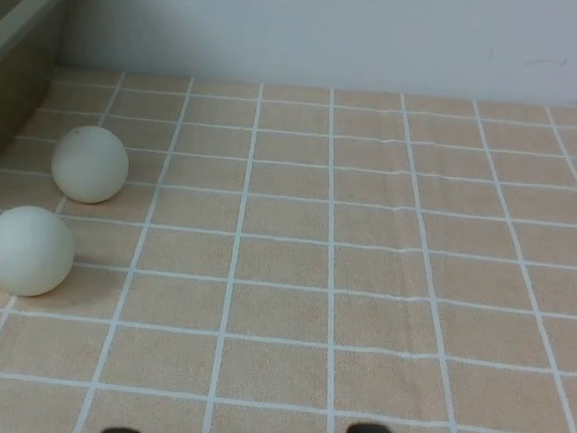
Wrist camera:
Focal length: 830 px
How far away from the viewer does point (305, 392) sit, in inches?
13.5 inches
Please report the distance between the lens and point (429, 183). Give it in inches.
19.6 inches
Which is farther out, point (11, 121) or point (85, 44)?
point (85, 44)
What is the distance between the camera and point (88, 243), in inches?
16.2 inches
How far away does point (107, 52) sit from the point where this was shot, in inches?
23.2 inches
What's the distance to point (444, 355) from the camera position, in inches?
14.7 inches
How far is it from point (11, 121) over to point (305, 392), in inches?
9.8 inches
